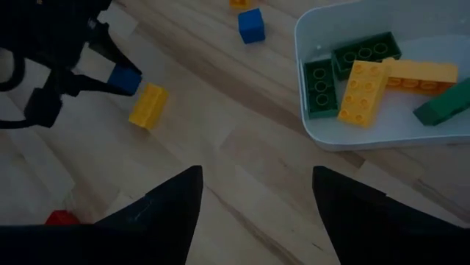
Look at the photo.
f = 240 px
With the gripper as reference, the dark green brick near (322, 100) sits to the right.
The jaws are nearer to one of the yellow brick near (427, 78) and the small yellow block near (144, 117), namely the yellow brick.
The forward distance from the fingertips along the gripper's axis to the dark green brick near (322, 100) is 17 cm.
